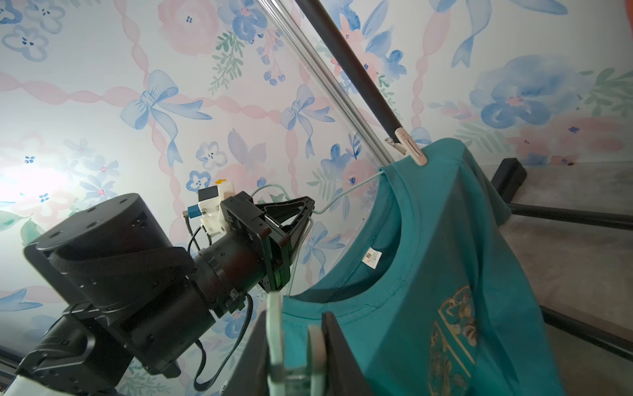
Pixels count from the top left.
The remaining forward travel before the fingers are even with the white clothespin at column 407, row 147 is 23.1 centimeters.
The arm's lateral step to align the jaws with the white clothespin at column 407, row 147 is 13.7 centimeters to the right.
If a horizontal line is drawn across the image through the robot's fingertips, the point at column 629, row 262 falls above it.
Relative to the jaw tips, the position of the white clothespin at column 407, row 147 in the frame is higher.
